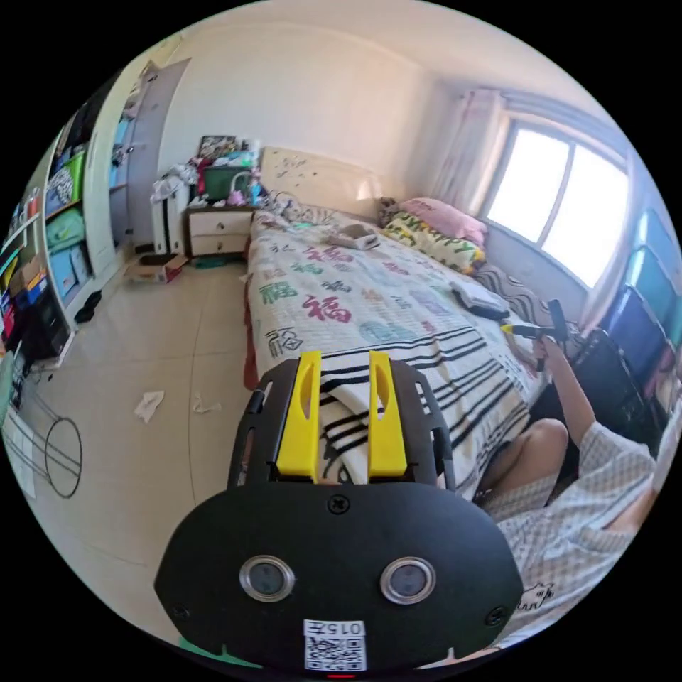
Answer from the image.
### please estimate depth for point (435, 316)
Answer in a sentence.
The distance between the camera and point (435, 316) comes out to 634mm.

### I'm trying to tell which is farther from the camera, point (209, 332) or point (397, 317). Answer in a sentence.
Checking point (209, 332) against point (397, 317), the farther from the camera turns out to be point (209, 332).

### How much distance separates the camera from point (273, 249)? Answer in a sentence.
In camera coordinates, point (273, 249) has a depth of 771mm.

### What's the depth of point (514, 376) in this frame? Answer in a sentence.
The camera sees point (514, 376) at a depth of 522mm.

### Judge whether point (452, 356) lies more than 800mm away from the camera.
no

